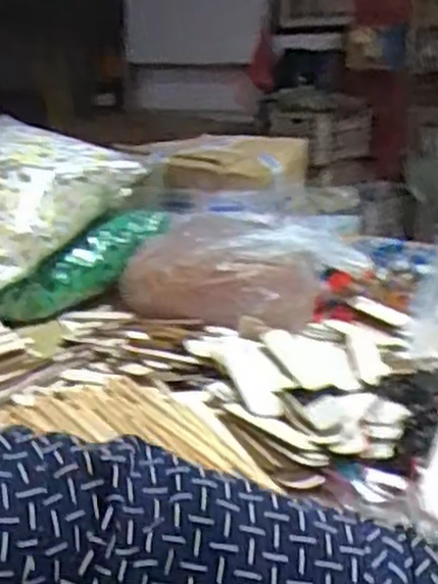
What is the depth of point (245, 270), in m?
1.015
